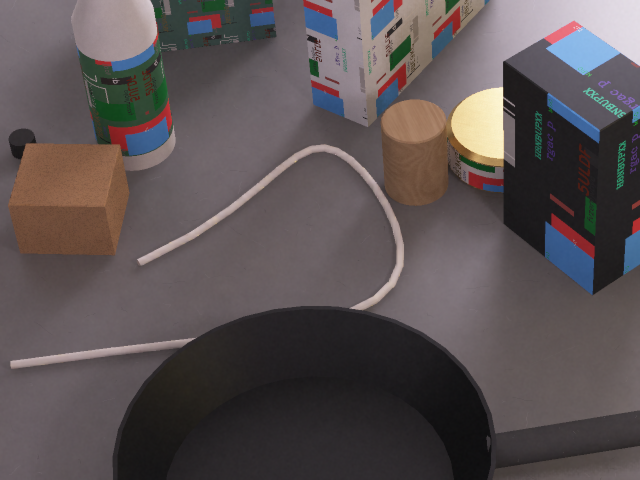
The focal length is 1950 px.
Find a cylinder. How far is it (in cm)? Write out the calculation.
Position in the image: (415, 152)
Edges: (413, 99), (416, 205)
Span in pixels = √((416 - 413)² + (205 - 99)²) = 106 px
Real span ≈ 7.7 cm
Distance = focal length × real span / span in pixels = 1950 × 7.7 / 106 = 141.7 cm
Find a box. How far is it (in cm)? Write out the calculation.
Position in the image: (574, 154)
Edges: (571, 22), (571, 277)
Span in pixels = 277 - 22 = 255 px
Real span ≈ 17.8 cm
Distance = focal length × real span / span in pixels = 1950 × 17.8 / 255 = 136.1 cm
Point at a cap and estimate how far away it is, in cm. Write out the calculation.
Position in the image: (20, 141)
Edges: (11, 150), (31, 131)
Span in pixels = √((31 - 11)² + (150 - 131)²) = 28 px
Real span ≈ 2.2 cm
Distance = focal length × real span / span in pixels = 1950 × 2.2 / 28 = 153.2 cm
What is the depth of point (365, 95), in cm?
146.2
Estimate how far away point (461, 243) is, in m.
1.393
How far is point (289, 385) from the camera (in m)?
1.307
